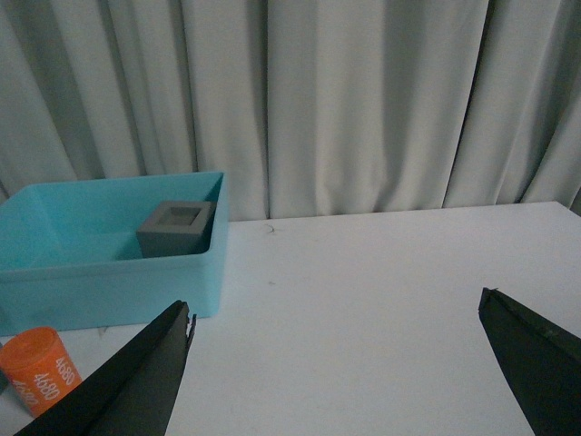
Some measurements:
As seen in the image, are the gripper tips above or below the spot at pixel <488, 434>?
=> In the image, the gripper tips are above the spot at pixel <488, 434>.
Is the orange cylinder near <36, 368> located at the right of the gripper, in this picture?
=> No
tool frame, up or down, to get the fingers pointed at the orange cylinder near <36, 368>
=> In gripper coordinates, pointing straight at the orange cylinder near <36, 368> requires the gripper to move down.
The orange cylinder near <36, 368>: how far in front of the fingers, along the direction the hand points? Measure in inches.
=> The remaining forward travel before the fingers are even with the orange cylinder near <36, 368> is 5.1 inches.
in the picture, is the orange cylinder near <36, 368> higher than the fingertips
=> No.
